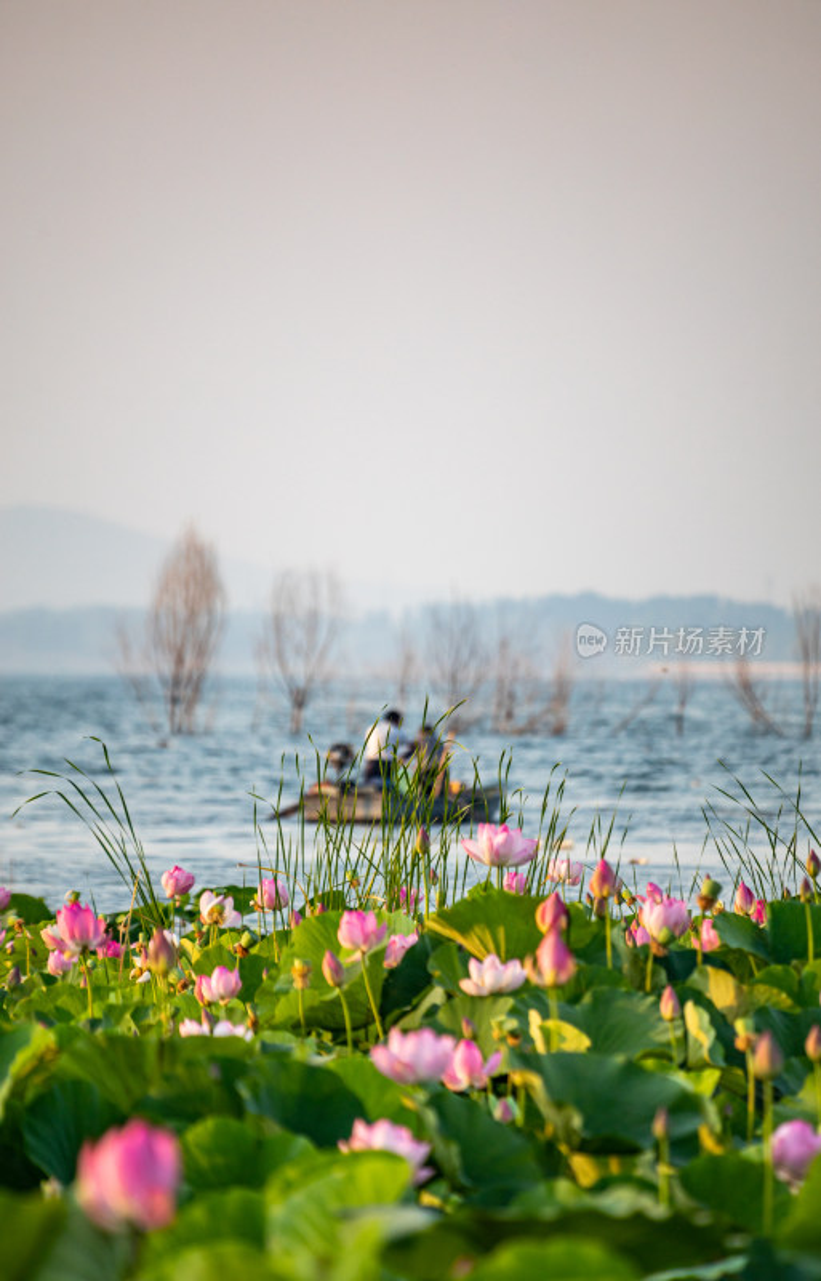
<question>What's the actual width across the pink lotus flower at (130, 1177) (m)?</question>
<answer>0.18 m</answer>
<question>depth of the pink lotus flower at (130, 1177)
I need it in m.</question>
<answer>2.53 m</answer>
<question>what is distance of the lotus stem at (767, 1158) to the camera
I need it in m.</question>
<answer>3.06 m</answer>
